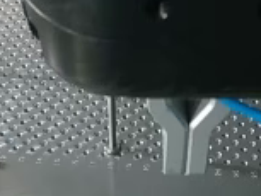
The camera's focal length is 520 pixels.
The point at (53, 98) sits 651 mm from the camera.
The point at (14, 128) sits 615 mm from the camera.
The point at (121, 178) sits 562 mm from the camera.
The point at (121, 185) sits 556 mm from the camera.
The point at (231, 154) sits 587 mm from the camera.
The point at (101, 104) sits 645 mm from the camera.
